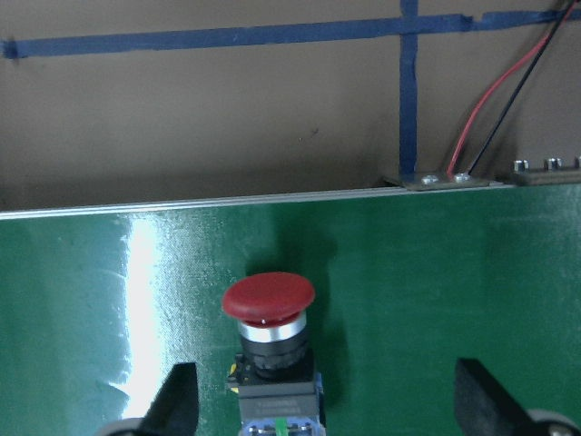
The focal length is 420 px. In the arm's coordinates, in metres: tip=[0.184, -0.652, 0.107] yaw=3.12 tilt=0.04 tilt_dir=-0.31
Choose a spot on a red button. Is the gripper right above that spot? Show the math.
Red button: pixel (270, 299)
Where the gripper would land: (320, 329)
Offset right in the image ≈ -0.021 m
Offset up in the image ≈ 0.024 m
Image right, in the arm's axes = (cos(yaw), sin(yaw)) = (cos(3.12), sin(3.12)) = (-1.000, 0.022)
Image up, in the arm's axes = (-sin(yaw), cos(yaw)) = (-0.022, -1.000)
Move = offset right × image right + offset up × image up = -0.021 × (-1.000, 0.022) + 0.024 × (-0.022, -1.000) = (0.020, -0.024) m
Target = tip + move = (0.184, -0.652) + (0.020, -0.024) = (0.204, -0.676) m
Distance to move = √(0.020² + (-0.024)²) = 0.031 m
Lined up (within 0.02 m)? 0.031 ≥ 0.02, so no
